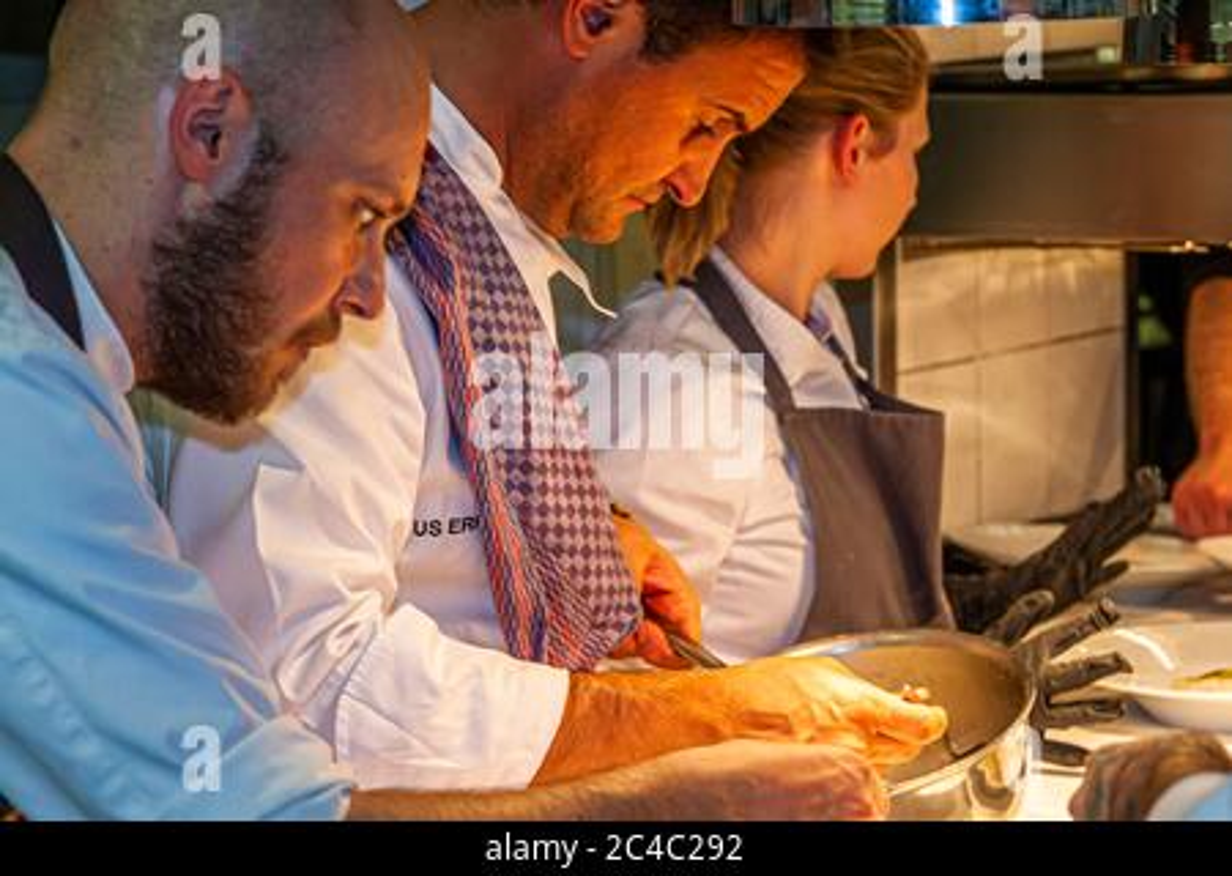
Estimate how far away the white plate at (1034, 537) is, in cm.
273.6
